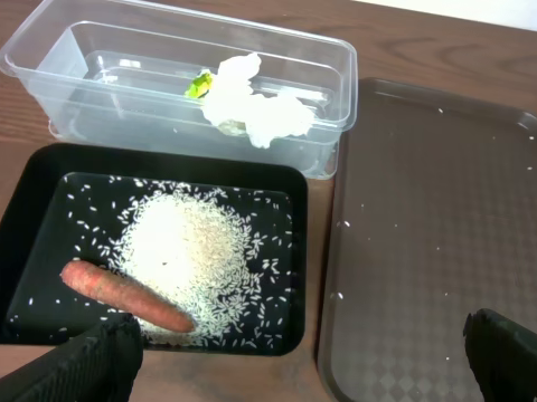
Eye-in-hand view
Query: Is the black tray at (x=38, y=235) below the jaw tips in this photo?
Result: No.
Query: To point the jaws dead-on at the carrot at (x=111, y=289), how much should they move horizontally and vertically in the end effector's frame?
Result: The gripper should go 16.5 centimetres left and 13.5 centimetres down.
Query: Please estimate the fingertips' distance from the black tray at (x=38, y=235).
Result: The black tray at (x=38, y=235) is 36.1 centimetres away.
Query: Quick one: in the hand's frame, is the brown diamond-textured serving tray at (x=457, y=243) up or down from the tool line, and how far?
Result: The gripper should go 15.3 centimetres down.
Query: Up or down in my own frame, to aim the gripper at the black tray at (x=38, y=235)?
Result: The gripper should go down.
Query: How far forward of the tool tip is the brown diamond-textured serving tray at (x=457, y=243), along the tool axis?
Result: Close to 28.0 centimetres.
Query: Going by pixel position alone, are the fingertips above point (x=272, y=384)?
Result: Yes.
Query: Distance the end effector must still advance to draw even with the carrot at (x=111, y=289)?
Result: 17.7 centimetres from the fingertips.
